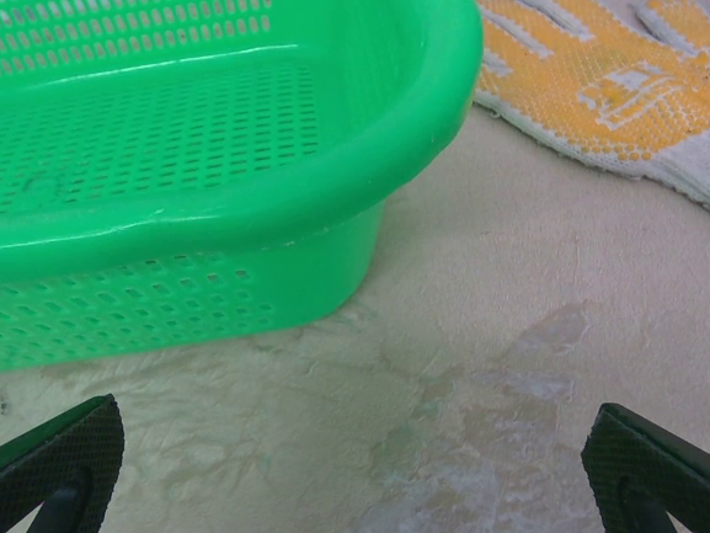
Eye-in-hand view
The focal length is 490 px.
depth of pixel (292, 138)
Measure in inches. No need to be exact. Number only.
9
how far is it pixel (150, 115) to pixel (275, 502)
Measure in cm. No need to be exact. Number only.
22
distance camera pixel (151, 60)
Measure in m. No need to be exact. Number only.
0.29
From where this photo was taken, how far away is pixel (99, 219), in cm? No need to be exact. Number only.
8
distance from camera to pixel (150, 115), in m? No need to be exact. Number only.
0.27
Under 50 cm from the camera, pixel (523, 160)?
Yep
